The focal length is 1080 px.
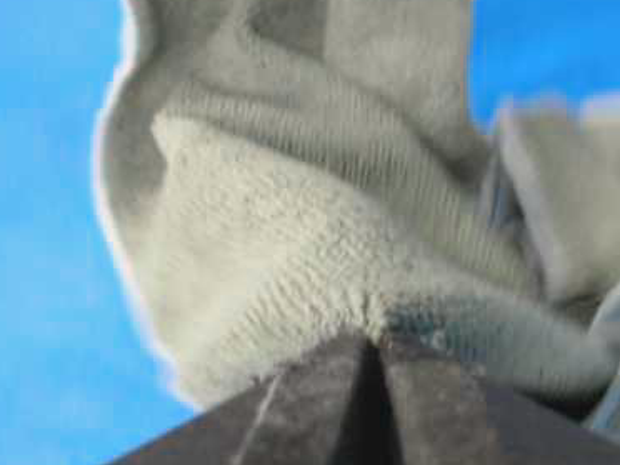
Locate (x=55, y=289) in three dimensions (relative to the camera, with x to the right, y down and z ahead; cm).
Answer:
(-11.6, 2.6, 50.4)

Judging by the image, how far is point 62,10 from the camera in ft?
1.91

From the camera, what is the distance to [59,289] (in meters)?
0.50

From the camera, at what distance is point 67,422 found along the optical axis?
47.1cm

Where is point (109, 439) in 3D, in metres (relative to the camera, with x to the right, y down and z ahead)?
(-0.085, 0.088, 0.462)

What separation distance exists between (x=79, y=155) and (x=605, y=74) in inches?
9.95

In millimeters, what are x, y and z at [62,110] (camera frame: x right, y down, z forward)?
(-122, -60, 552)

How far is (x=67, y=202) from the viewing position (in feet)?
1.73

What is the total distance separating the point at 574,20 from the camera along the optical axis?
51.4 centimetres

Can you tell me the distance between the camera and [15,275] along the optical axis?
51.2 cm

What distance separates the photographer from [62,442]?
1.533ft

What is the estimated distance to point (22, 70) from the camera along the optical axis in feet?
1.87

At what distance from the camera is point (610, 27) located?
20.00 inches

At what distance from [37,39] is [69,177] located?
0.09 metres

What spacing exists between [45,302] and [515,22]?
25.6 centimetres
